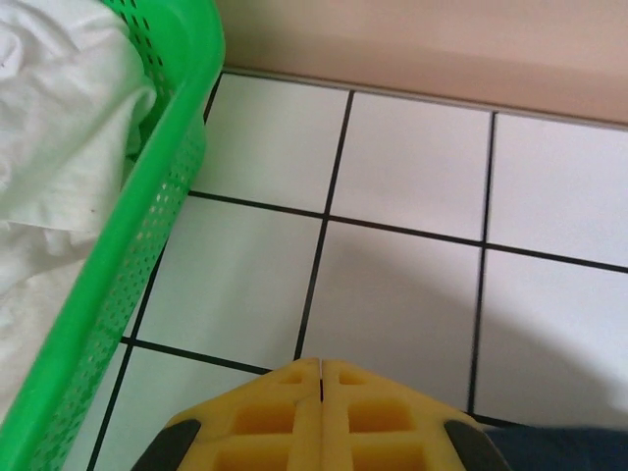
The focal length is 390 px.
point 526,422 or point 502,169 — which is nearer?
point 526,422

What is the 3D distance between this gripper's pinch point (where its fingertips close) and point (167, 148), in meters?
0.117

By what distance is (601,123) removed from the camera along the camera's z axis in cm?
26.2

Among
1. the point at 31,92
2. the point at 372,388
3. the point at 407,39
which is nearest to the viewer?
the point at 372,388

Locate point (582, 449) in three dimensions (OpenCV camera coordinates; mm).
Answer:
(141, 110, 200)

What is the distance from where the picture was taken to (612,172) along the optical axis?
24.9 centimetres

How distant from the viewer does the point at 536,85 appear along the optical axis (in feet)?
0.820

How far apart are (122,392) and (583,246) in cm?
28.9

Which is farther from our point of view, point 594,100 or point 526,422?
point 594,100

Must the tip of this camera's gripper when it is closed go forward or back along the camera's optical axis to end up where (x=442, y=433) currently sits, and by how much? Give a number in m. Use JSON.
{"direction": "back", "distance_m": 0.033}

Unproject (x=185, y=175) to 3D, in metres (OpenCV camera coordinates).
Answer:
(-0.075, -0.037, 0.229)

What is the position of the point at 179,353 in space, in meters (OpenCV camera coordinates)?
(-0.078, 0.068, 0.228)

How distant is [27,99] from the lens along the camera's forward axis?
19.6 centimetres

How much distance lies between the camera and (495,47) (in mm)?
232

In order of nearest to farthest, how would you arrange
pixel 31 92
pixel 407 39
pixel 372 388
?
pixel 372 388 → pixel 31 92 → pixel 407 39

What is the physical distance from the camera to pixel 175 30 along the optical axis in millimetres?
197

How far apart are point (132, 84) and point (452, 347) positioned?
0.231m

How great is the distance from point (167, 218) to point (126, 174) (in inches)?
1.52

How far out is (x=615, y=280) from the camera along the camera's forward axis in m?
0.229

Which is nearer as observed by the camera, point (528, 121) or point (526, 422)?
point (526, 422)

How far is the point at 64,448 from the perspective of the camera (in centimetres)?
19.6

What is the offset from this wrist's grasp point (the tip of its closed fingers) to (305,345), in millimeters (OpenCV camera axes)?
(-5, 29, 132)

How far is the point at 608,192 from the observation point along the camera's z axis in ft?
0.804

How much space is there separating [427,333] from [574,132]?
17.1cm

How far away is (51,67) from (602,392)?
341mm

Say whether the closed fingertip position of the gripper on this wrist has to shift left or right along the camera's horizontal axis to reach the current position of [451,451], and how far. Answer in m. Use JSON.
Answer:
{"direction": "right", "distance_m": 0.019}

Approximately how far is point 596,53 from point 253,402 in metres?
0.268
